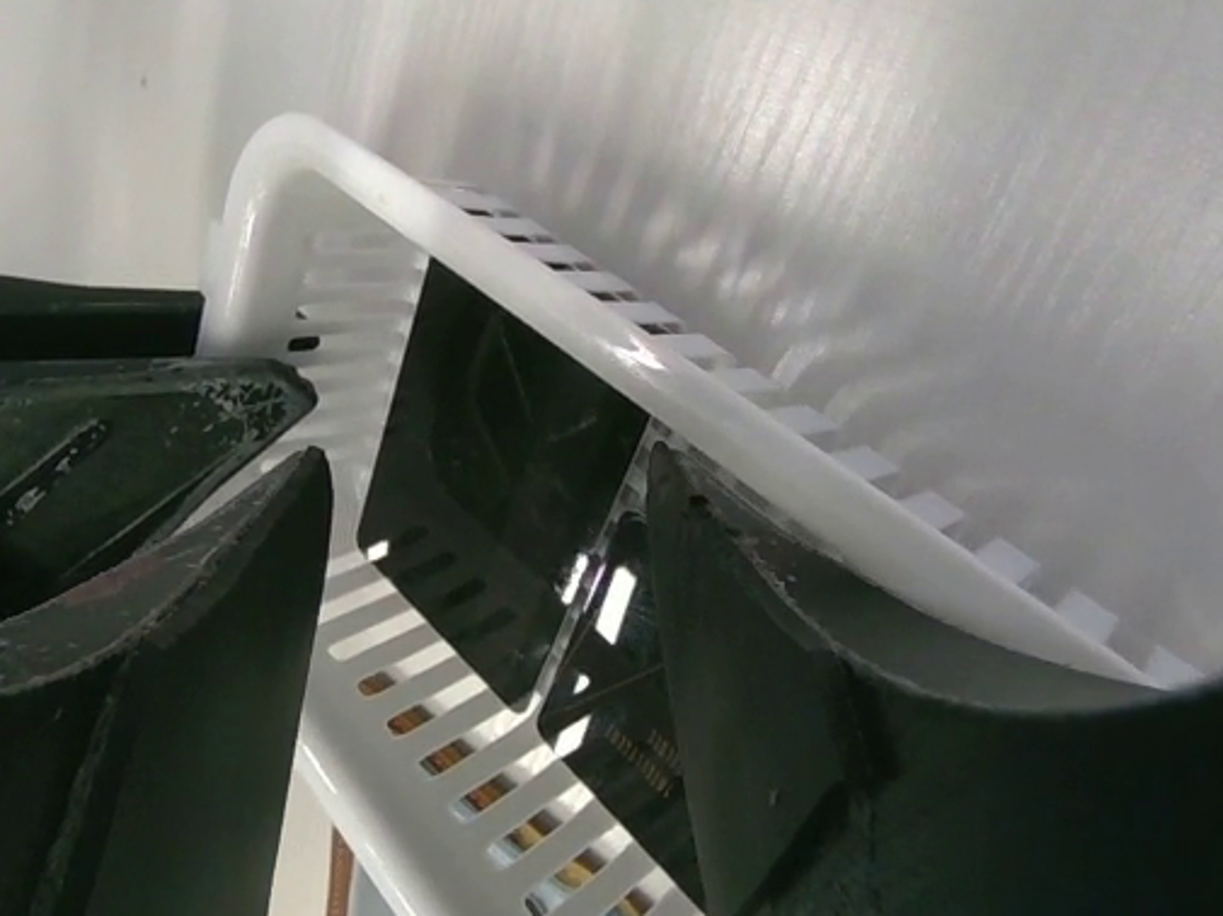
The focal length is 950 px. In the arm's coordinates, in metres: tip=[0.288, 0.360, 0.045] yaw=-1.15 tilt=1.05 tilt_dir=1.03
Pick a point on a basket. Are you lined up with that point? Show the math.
Basket: pixel (466, 250)
Where the gripper would land if lowered straight down: (588, 451)
Error right in the image ≈ 0.011 m, after correcting for the viewing angle (in raw pixels, the point is left of the landing spot)
Error up in the image ≈ 0.034 m
Image right, in the arm's axes = (cos(yaw), sin(yaw)) = (cos(-1.15), sin(-1.15)) = (0.408, -0.913)
Image up, in the arm's axes = (-sin(yaw), cos(yaw)) = (0.913, 0.408)
Move = error right × image right + error up × image up = 0.011 × (0.408, -0.913) + 0.034 × (0.913, 0.408) = (0.036, 0.004) m
Target = tip + move = (0.288, 0.360) + (0.036, 0.004) = (0.324, 0.364) m
Distance to move = √(0.036² + 0.004²) = 0.036 m
Lined up (within 0.02 m)? 0.036 ≥ 0.02, so no
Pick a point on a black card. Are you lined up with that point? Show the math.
Black card: pixel (490, 420)
Where the gripper would land if lowered straight down: (588, 451)
Error right in the image ≈ -0.025 m
Error up in the image ≈ 0.003 m
Image right, in the arm's axes = (cos(yaw), sin(yaw)) = (cos(-1.15), sin(-1.15)) = (0.408, -0.913)
Image up, in the arm's axes = (-sin(yaw), cos(yaw)) = (0.913, 0.408)
Move = error right × image right + error up × image up = -0.025 × (0.408, -0.913) + 0.003 × (0.913, 0.408) = (-0.007, 0.024) m
Target = tip + move = (0.288, 0.360) + (-0.007, 0.024) = (0.281, 0.384) m
Distance to move = √((-0.007)² + 0.024²) = 0.025 m
Lined up (within 0.02 m)? 0.025 ≥ 0.02, so no
